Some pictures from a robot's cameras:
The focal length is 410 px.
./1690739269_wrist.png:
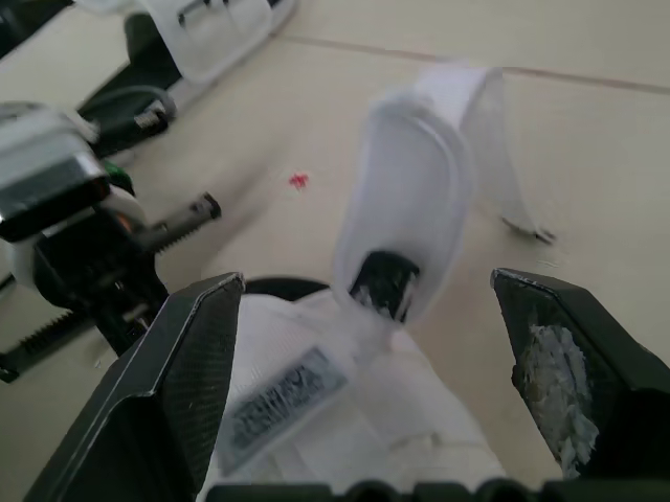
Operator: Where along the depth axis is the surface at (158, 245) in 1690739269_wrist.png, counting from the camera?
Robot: Estimated at 0.201 m.
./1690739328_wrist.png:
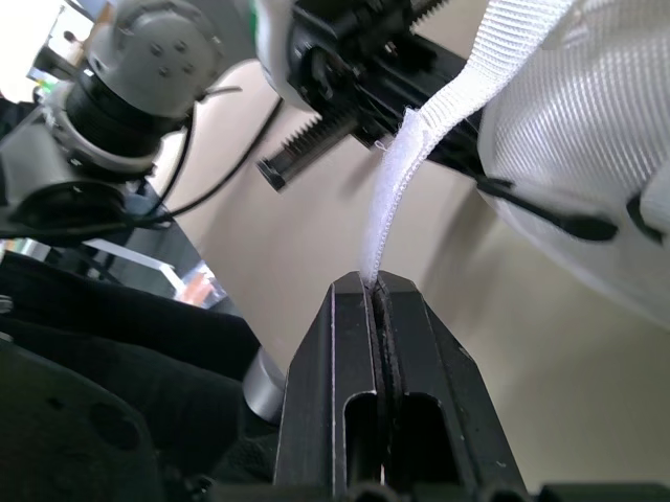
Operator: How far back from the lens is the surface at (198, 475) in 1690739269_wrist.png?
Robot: Looks like 0.070 m.
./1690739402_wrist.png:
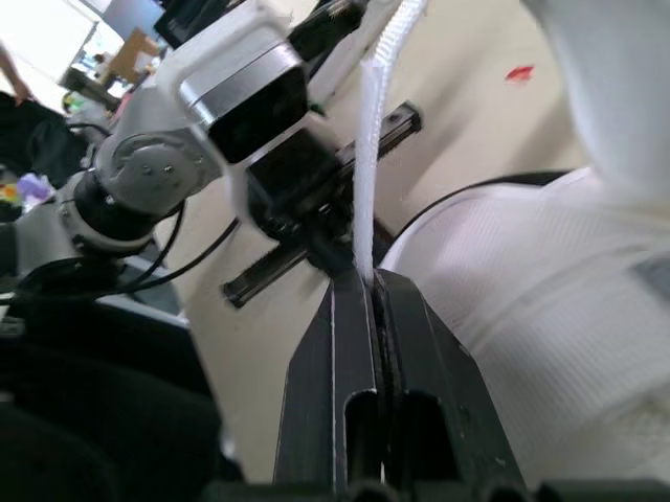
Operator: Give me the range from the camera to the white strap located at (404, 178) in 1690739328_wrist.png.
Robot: About 0.086 m.
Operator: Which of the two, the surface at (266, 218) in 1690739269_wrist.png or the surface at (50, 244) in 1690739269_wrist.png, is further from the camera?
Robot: My answer is the surface at (266, 218) in 1690739269_wrist.png.
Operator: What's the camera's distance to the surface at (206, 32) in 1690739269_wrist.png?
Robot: Maybe 0.337 m.
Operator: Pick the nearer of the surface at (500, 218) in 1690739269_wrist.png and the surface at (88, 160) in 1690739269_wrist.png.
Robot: The surface at (88, 160) in 1690739269_wrist.png is closer.
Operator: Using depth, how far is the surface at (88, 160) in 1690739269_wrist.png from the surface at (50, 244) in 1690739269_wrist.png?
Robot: roughly 0.048 m
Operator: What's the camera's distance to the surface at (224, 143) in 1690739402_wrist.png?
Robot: That's 0.150 m.
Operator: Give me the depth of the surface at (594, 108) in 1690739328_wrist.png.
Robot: About 0.079 m.
